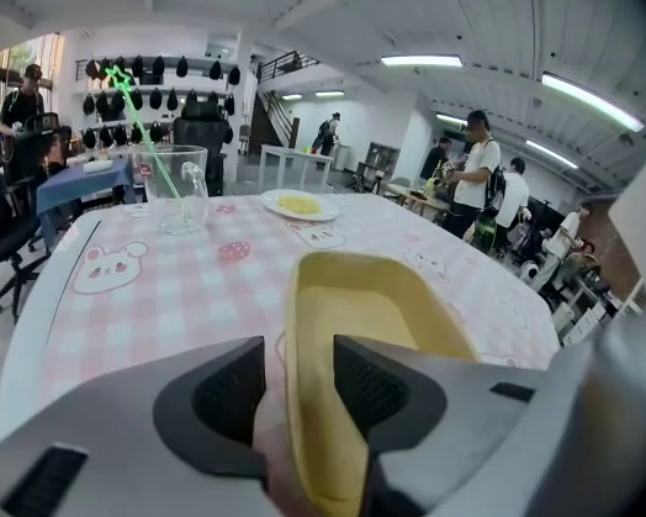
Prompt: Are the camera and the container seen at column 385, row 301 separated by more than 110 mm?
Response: Yes.

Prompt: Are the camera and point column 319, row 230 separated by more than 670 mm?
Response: No.

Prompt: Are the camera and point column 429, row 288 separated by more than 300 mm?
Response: No.

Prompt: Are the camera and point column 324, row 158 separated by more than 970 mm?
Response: Yes.

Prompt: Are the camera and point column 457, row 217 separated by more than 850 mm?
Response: Yes.

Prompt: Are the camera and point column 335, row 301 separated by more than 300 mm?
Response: No.

